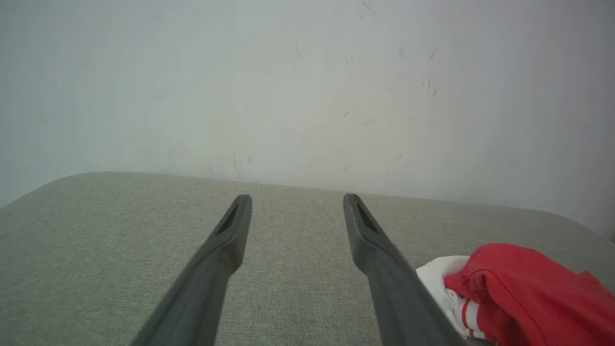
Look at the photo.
white wall (x, y)	(308, 86)
